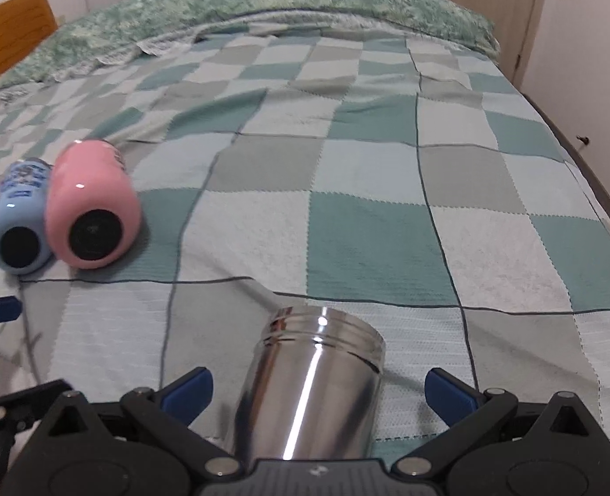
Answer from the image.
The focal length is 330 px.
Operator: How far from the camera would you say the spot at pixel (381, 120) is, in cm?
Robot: 36.0 cm
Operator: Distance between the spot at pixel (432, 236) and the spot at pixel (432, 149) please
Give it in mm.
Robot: 131 mm
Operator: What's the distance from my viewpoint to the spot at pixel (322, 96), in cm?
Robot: 40.1 cm
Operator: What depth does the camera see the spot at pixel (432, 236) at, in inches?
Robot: 9.4 in
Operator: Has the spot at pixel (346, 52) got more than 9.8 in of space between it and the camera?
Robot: yes
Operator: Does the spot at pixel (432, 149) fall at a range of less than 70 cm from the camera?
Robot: yes
